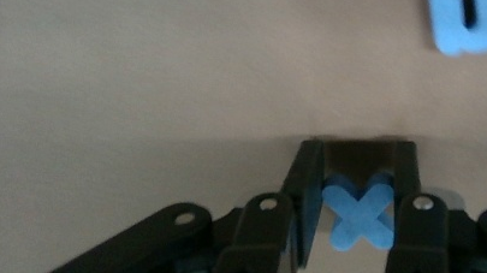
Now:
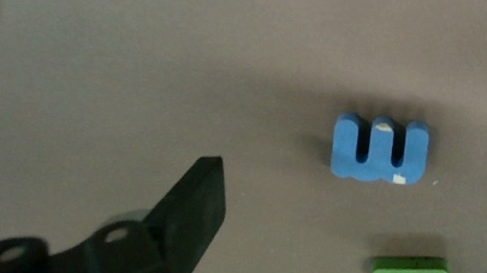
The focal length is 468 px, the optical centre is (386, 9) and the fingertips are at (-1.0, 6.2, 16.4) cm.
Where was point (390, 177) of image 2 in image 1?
out of view
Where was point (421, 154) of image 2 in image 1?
out of view
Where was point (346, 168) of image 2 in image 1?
[457, 43]
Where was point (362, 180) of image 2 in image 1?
[478, 52]
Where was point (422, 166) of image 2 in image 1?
out of view
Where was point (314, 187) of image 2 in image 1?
[423, 77]
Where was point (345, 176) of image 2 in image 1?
[457, 52]
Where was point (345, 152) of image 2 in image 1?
[451, 23]
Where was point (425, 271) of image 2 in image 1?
out of view
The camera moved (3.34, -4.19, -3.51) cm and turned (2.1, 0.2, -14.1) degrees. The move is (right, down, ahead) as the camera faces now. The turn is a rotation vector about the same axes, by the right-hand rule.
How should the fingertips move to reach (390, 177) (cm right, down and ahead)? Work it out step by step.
Same point in image 1: out of view, so can't triangulate
Estimated depth ≈ 18.0 cm
Right of the camera = (x - centre x) · depth / focal length = (390 - 386) · 18.0 / 468 = 0.2 cm
Down from the camera = (y - centre y) · depth / focal length = (177 - 9) · 18.0 / 468 = 6.5 cm
From the fingertips = (right, down, depth) - fingertips = (0.2, 6.5, 18.0) - (-1.0, 6.2, 16.4) = (1.2, 0.3, 1.6) cm
Between the fingers? no
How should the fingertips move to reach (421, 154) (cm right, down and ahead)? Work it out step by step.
Same point in image 1: out of view, so can't triangulate
Estimated depth ≈ 17.8 cm
Right of the camera = (x - centre x) · depth / focal length = (421 - 386) · 17.8 / 468 = 1.3 cm
Down from the camera = (y - centre y) · depth / focal length = (154 - 9) · 17.8 / 468 = 5.5 cm
From the fingertips = (right, down, depth) - fingertips = (1.3, 5.5, 17.8) - (-1.0, 6.2, 16.4) = (2.3, -0.7, 1.4) cm
Between the fingers? maybe
